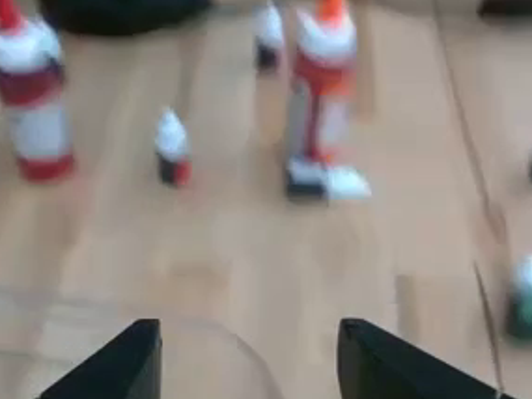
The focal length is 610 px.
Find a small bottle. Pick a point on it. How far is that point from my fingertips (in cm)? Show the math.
Where the fingertips would meet: pixel (262, 353), depth ≈ 10.9 cm
Small bottle: pixel (172, 146), depth ≈ 35.1 cm
Ahead = object depth - fingertip depth = 35.1 - 10.9 = 24.2 cm
Right of the fingertips ≈ -2.8 cm
Down from the fingertips ≈ -7.8 cm
Distance = √(ahead² + right² + down²) = √(24.2² + (-2.8)² + (-7.8)²) = 25.6 cm
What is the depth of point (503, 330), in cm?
30.3
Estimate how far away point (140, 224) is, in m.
0.354
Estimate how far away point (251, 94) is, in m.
0.431
